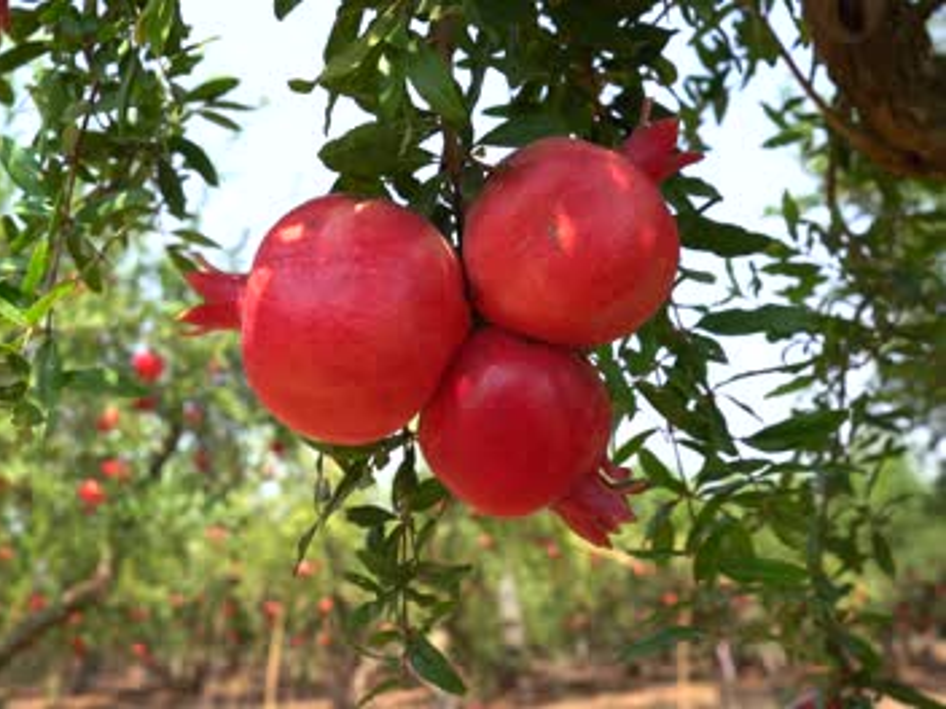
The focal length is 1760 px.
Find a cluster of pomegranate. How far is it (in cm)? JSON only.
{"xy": [450, 358], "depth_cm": 65.5}
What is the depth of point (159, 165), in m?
0.958
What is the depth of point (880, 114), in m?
0.976
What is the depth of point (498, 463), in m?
0.652
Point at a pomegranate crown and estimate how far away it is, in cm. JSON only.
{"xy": [597, 503], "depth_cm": 69.3}
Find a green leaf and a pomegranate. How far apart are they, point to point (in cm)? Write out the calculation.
Green leaf: at (761, 320), depth: about 78.7 cm
Pomegranate: at (342, 315), depth: about 62.6 cm
Gap across the image: about 19.0 cm
Depth gap = 78.7 - 62.6 = 16.1 cm
Straight-line distance = sqrt(gap across the image^2 + depth gap^2) = sqrt(19.0^2 + 16.1^2) = 24.9 cm
